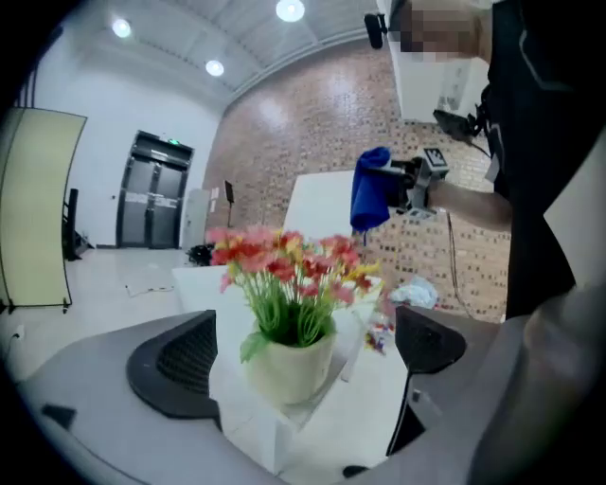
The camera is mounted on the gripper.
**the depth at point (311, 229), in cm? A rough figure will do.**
About 169 cm.

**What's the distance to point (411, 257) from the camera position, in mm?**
Close to 1259 mm.

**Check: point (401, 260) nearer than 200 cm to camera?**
Yes

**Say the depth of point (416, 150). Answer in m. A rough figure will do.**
Roughly 1.22 m from the viewpoint.

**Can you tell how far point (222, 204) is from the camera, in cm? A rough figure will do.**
About 311 cm.

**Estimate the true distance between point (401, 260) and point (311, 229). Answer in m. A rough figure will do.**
Straight line: 1.04 m.

